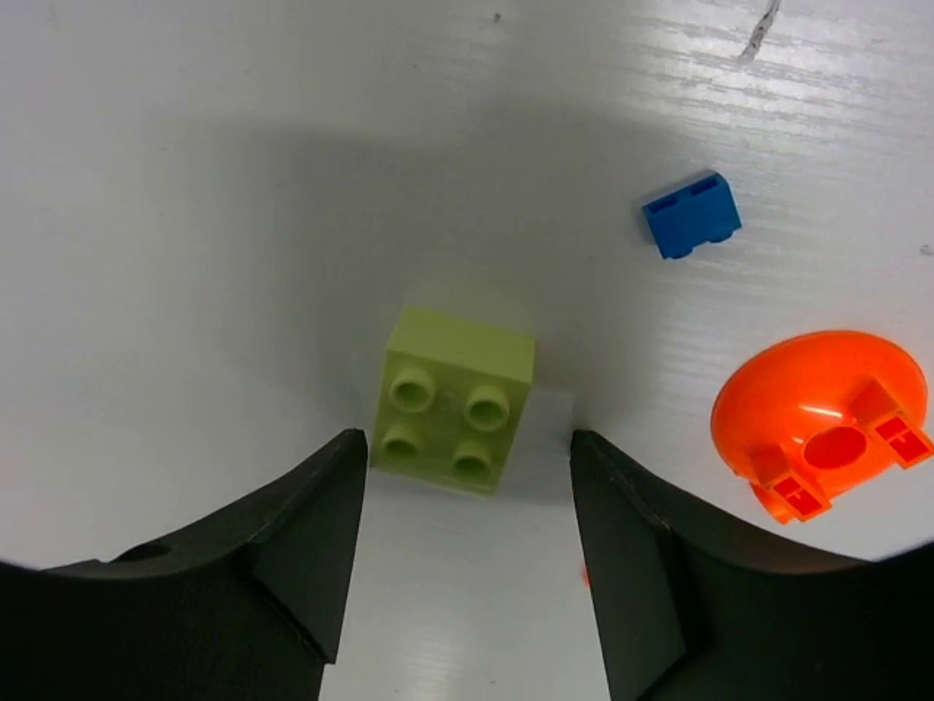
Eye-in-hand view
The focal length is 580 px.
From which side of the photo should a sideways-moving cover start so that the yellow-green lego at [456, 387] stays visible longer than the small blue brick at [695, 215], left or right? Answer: right
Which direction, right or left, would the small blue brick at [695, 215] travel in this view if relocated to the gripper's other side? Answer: left
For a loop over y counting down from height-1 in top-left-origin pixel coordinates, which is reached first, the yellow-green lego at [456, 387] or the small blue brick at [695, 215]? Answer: the yellow-green lego
